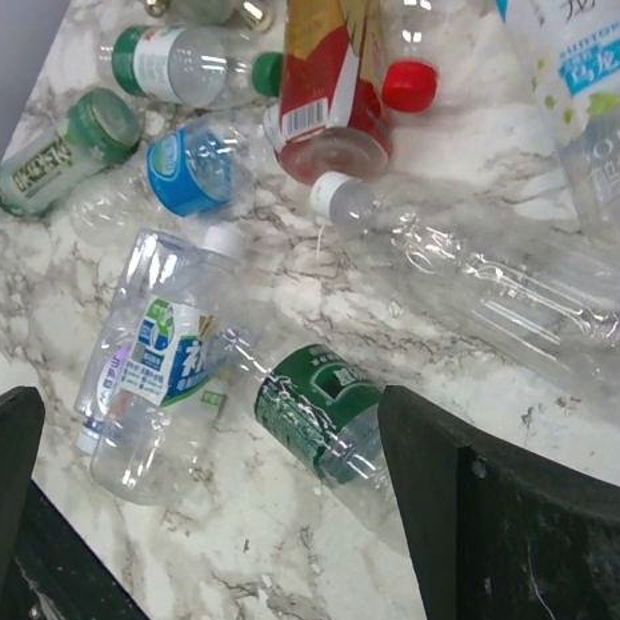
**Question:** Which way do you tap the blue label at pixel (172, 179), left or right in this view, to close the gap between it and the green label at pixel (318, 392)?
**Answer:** Right.

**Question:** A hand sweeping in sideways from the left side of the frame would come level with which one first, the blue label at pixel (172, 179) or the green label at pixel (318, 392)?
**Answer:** The blue label.

